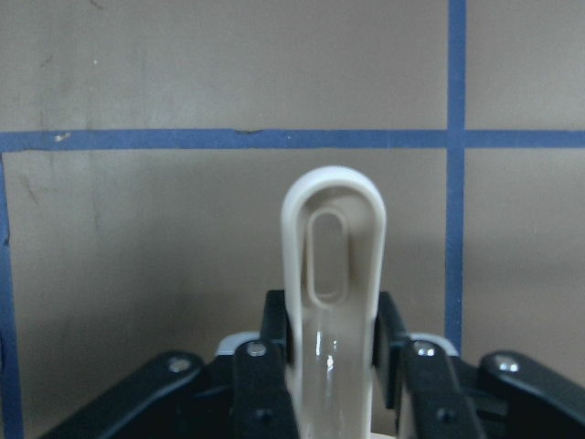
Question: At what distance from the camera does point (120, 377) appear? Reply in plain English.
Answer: Along the camera's viewing axis, point (120, 377) is 21.5 centimeters out.

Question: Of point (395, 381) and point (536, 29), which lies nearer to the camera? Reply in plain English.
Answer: Between point (395, 381) and point (536, 29), the one more in the foreground is point (395, 381).

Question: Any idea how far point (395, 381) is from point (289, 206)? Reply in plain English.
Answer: The distance of point (395, 381) from point (289, 206) is about 5.9 centimeters.

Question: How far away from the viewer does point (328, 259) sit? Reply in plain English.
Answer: The estimated depth of point (328, 259) from the camera is 21.8 centimeters.

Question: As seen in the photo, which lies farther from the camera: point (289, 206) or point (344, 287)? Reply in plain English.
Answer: Comparing point (289, 206) with point (344, 287), the object at greater depth is point (344, 287).

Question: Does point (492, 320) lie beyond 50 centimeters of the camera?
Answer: Nope.

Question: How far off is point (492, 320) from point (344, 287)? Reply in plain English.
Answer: The estimated distance from point (492, 320) to point (344, 287) is 11.7 centimeters.

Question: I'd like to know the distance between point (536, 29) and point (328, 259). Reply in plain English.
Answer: Point (328, 259) lies at a distance from point (536, 29) of about 16.5 centimeters.

